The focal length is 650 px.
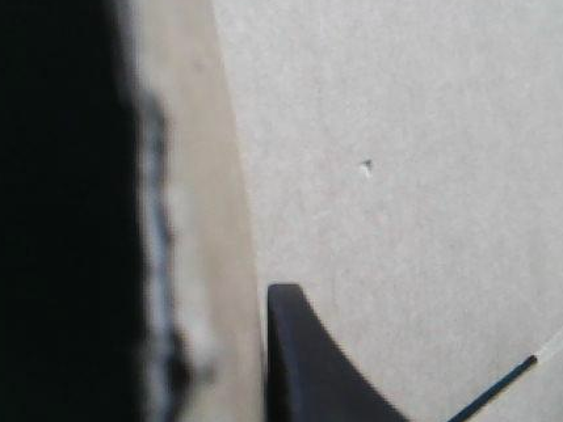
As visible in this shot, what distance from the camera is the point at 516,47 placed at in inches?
8.42

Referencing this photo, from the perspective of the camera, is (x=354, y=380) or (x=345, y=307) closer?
(x=354, y=380)

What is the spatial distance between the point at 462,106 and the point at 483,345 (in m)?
0.079

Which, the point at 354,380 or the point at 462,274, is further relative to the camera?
the point at 462,274

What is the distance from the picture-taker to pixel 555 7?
0.224 meters

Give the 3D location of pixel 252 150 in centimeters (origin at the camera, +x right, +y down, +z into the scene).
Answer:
(-0.7, -1.5, 15.7)

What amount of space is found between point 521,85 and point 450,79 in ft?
0.115

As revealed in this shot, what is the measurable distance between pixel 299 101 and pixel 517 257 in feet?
0.349

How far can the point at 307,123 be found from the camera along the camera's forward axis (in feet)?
0.545

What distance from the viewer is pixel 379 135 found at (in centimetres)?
18.2

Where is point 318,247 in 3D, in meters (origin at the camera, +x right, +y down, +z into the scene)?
(0.010, 0.009, 0.173)

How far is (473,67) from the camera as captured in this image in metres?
0.202

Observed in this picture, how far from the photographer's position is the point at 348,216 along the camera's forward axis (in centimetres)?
17.8

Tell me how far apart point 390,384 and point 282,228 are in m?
0.063

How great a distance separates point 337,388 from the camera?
3.29 inches

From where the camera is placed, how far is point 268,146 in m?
0.160

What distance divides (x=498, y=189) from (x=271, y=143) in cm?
9.2

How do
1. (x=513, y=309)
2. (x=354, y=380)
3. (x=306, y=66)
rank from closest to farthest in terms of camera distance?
(x=354, y=380), (x=306, y=66), (x=513, y=309)

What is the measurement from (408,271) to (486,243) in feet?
0.118

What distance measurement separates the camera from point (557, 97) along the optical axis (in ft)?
0.753

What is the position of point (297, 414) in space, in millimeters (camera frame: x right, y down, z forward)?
(2, 24, 78)

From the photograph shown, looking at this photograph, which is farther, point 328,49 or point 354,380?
point 328,49

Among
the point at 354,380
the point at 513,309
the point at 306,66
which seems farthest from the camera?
the point at 513,309
